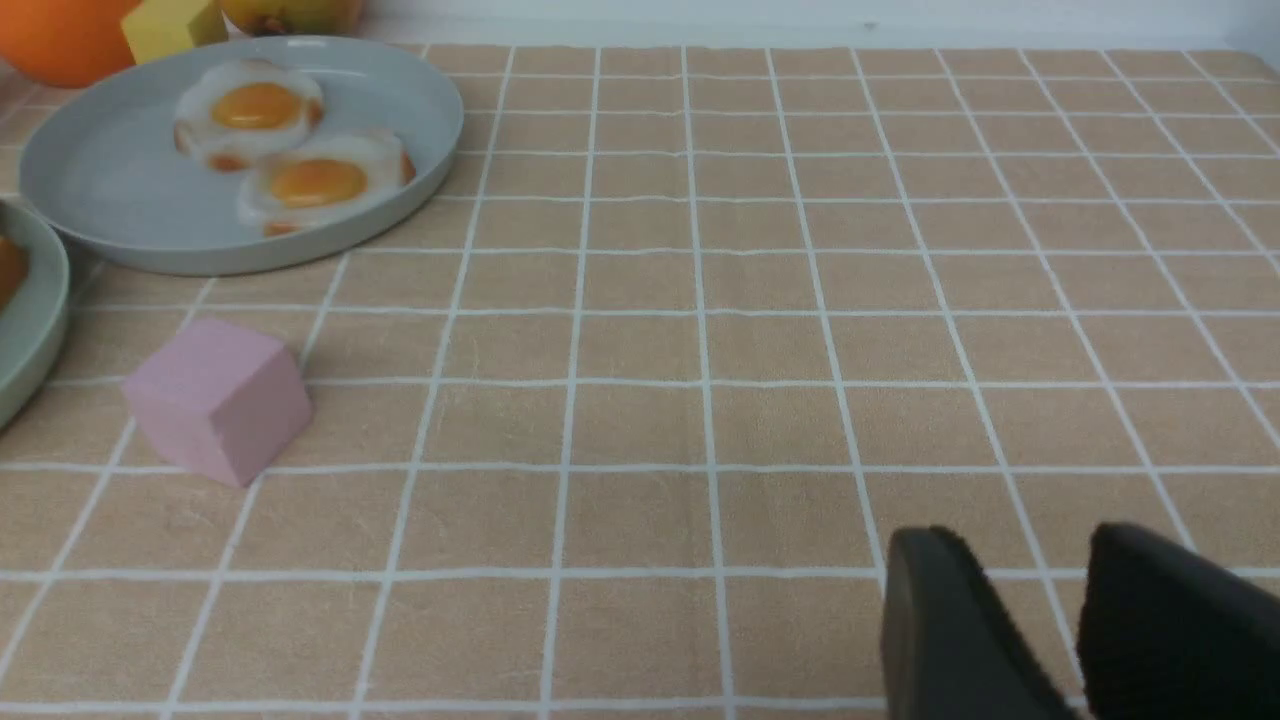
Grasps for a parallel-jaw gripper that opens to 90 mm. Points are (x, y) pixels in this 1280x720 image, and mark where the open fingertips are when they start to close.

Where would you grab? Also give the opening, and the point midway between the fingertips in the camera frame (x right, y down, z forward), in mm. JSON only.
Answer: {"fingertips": [[112, 452], [331, 370]], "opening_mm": 69, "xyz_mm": [-141, 11, 296]}

